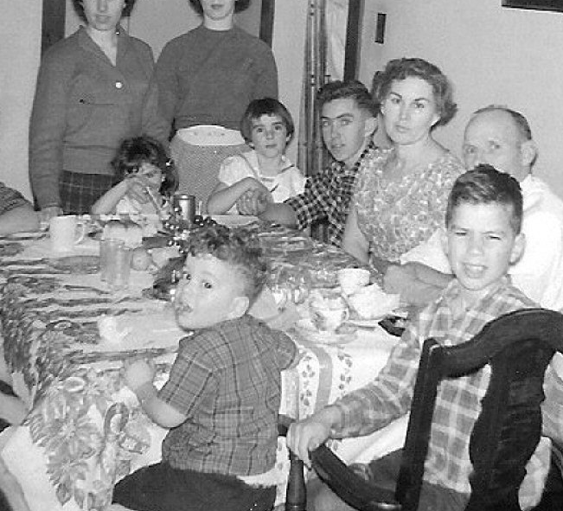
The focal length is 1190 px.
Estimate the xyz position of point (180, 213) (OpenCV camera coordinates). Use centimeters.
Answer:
(-28, -12, 326)

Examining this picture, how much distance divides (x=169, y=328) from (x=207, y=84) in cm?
211

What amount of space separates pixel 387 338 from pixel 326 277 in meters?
0.41

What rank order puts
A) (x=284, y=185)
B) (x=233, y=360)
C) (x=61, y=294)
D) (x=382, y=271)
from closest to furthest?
1. (x=233, y=360)
2. (x=61, y=294)
3. (x=382, y=271)
4. (x=284, y=185)

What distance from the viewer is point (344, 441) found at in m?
2.50

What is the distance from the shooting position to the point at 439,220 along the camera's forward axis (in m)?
3.10

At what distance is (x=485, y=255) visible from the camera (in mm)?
2229

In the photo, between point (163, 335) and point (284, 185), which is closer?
point (163, 335)

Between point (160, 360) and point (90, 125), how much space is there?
1.91m

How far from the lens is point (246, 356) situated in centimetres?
212

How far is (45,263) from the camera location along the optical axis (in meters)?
2.97

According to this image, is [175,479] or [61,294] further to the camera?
[61,294]

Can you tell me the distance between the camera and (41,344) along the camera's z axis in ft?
7.82

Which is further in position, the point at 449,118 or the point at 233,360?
the point at 449,118

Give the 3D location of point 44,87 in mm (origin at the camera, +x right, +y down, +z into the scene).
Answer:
(-798, -565, 3973)

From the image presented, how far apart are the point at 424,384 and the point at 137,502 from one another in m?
0.58

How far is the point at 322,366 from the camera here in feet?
7.83

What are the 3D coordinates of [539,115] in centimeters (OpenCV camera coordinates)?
(79, -43, 366)

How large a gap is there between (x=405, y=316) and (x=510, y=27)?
153cm

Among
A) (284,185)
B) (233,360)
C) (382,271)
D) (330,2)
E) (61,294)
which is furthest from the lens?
(330,2)

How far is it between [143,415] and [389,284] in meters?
0.82

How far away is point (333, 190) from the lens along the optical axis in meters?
3.76

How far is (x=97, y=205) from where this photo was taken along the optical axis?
3538 mm
